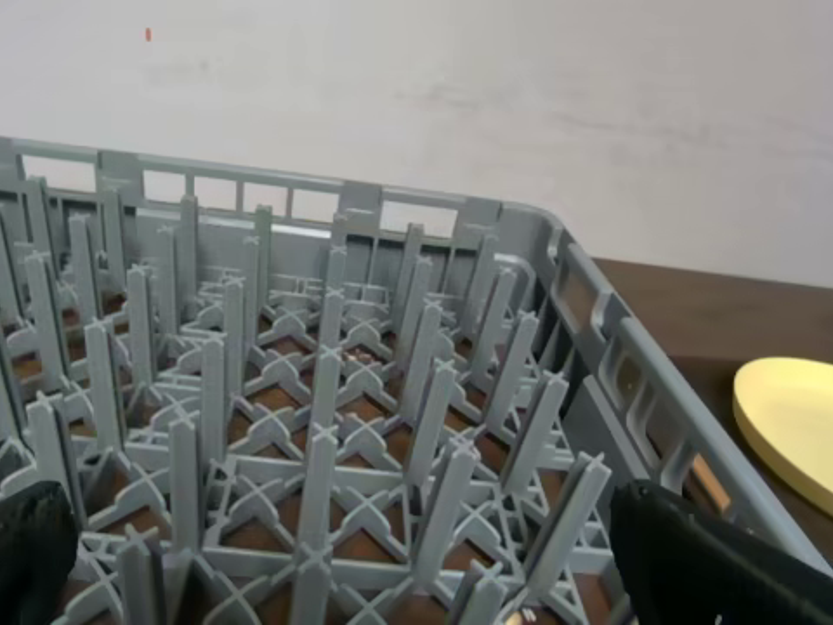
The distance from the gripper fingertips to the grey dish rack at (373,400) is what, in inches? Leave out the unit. 10.6
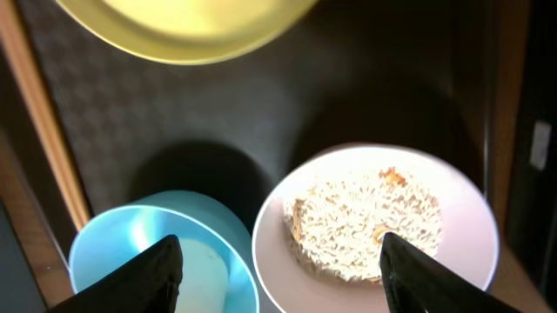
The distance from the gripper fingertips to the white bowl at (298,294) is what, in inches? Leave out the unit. 3.7
